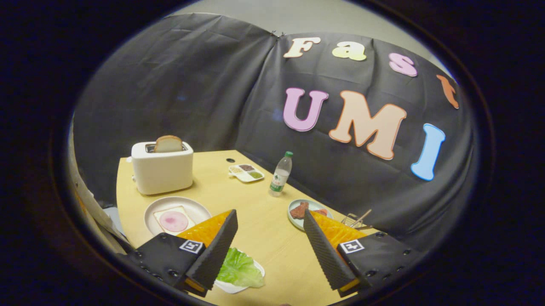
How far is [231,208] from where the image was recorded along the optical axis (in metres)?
0.46

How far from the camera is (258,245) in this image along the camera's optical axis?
0.34 meters

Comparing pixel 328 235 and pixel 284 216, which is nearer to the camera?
pixel 328 235

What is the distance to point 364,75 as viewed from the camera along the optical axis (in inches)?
20.02

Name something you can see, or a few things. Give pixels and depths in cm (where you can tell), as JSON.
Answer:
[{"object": "pale wooden table", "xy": [264, 229], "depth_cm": 40.7}, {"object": "small white tray", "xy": [231, 287]}, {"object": "divided condiment dish", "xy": [246, 172], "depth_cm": 71.7}, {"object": "white plate", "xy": [198, 209], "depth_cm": 35.9}, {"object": "lettuce leaf", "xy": [240, 268]}, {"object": "white toaster", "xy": [162, 169], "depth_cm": 32.6}]

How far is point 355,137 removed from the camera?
0.61m

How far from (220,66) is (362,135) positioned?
1.02 m

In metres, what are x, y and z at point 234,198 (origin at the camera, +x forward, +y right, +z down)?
(0.517, -0.169, 0.183)

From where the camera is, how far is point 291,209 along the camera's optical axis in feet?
1.75

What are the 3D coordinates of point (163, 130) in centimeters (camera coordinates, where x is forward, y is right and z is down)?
(68.2, -75.6, -21.3)

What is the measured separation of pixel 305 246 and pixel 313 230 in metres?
0.37

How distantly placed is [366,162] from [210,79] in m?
1.11

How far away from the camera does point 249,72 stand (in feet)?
2.81

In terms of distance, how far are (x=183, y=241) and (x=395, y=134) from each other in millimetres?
780

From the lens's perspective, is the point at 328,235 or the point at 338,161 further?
the point at 338,161

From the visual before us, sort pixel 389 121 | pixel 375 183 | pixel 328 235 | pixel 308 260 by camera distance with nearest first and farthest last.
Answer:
pixel 328 235 < pixel 308 260 < pixel 389 121 < pixel 375 183

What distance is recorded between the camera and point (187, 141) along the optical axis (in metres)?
0.85

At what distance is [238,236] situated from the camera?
346 millimetres
